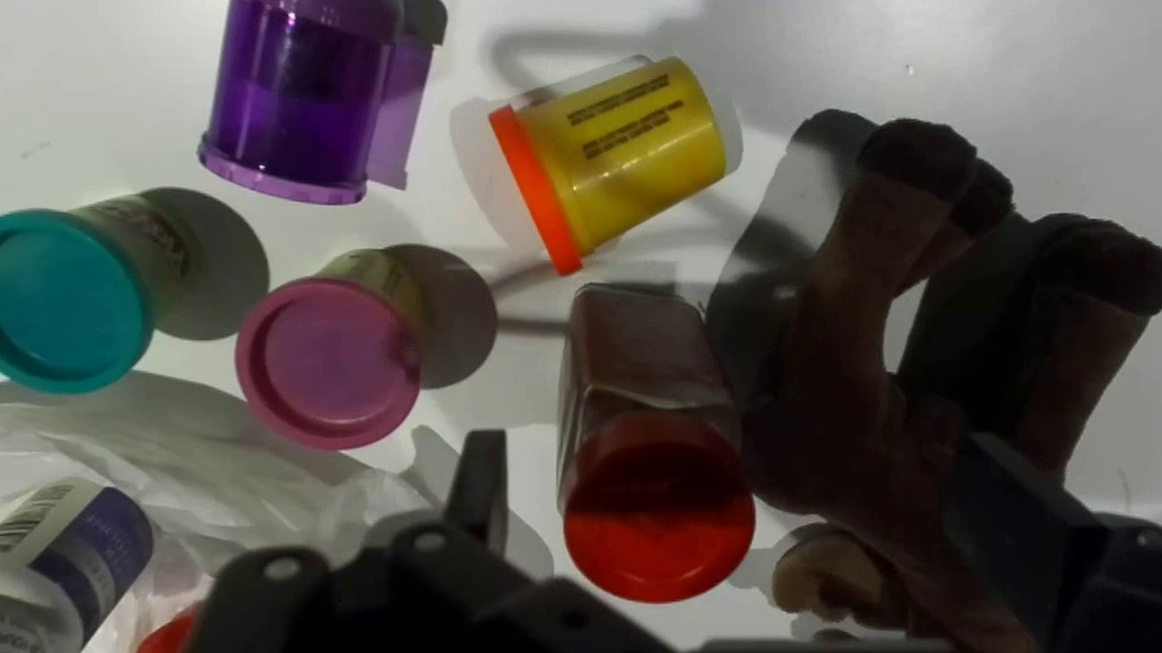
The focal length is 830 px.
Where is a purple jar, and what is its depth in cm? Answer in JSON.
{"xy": [324, 55], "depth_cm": 21.3}
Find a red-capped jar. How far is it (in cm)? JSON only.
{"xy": [654, 497], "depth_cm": 18.3}
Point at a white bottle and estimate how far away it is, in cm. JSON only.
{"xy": [14, 609], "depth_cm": 23.9}
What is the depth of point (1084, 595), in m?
0.096
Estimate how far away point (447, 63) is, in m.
0.250
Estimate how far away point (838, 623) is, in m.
0.321
